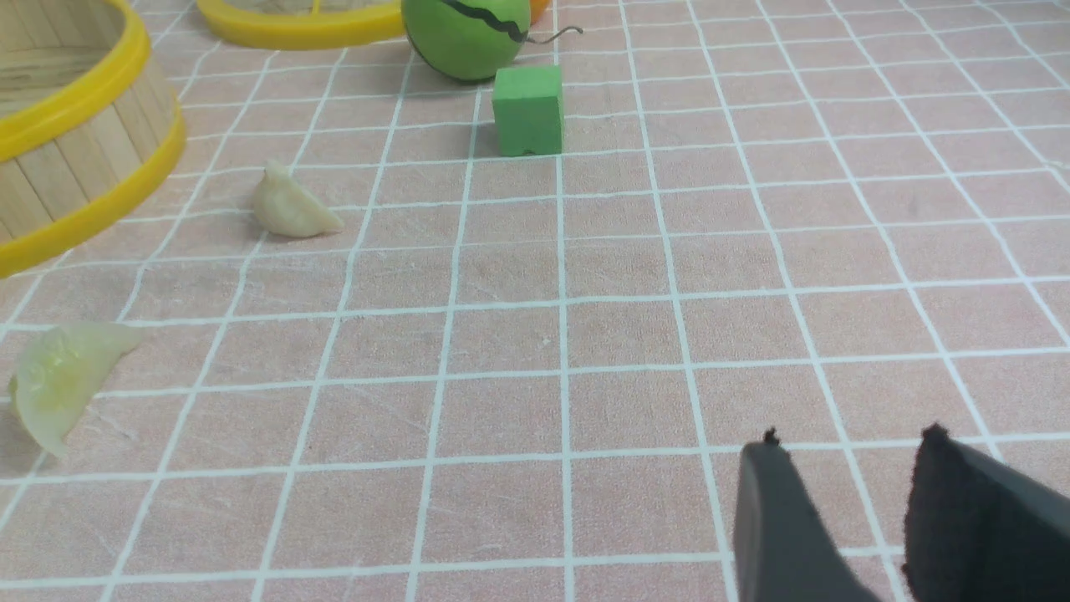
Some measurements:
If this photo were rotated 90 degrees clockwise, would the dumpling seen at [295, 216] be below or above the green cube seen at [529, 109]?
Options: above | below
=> above
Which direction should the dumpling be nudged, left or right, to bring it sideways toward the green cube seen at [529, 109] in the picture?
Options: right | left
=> right
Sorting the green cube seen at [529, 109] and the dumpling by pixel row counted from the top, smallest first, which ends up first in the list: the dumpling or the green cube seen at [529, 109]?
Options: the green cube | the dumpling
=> the green cube
